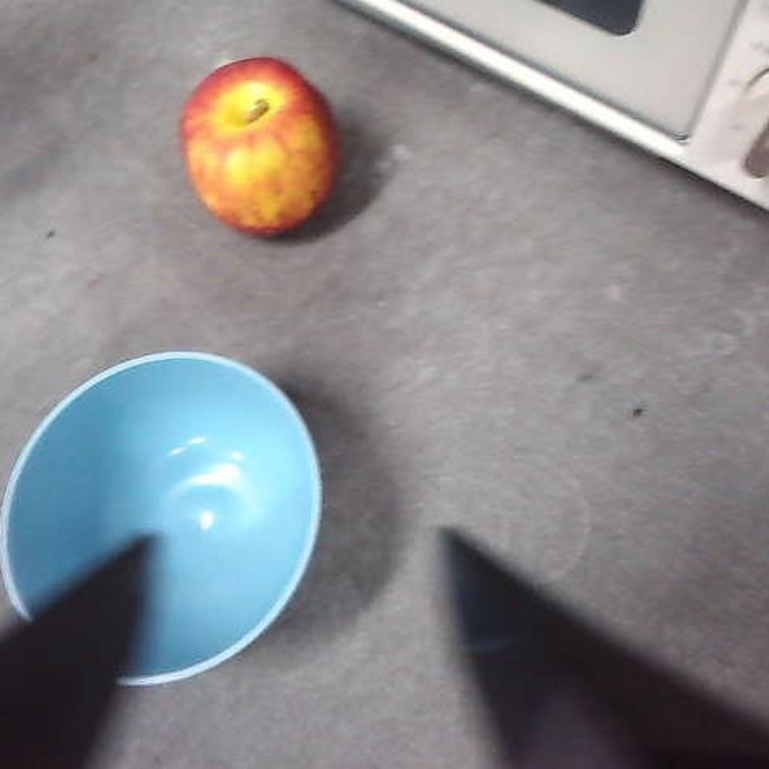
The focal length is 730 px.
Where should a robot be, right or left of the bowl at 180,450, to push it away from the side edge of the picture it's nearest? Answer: left
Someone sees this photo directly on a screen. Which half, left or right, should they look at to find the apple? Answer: left
